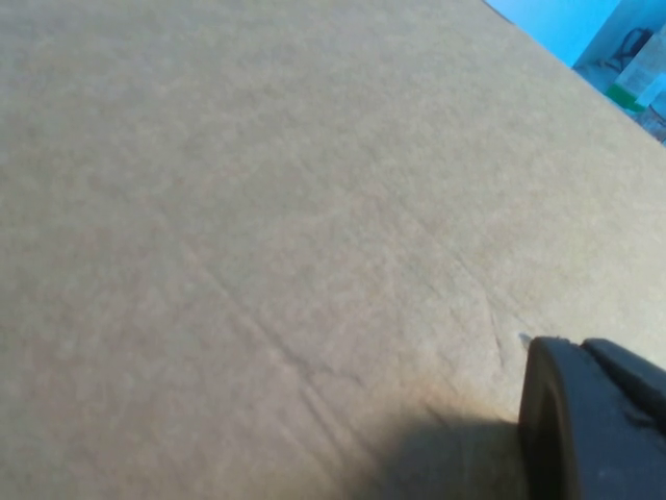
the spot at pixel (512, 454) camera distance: 10.5 centimeters
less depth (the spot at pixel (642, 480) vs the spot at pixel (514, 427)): the spot at pixel (642, 480)
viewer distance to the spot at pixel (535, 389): 10.7 centimeters
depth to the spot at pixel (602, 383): 9.2 centimeters
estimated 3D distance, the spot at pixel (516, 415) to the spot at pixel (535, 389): 0.7 centimeters
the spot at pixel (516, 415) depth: 11.1 centimeters
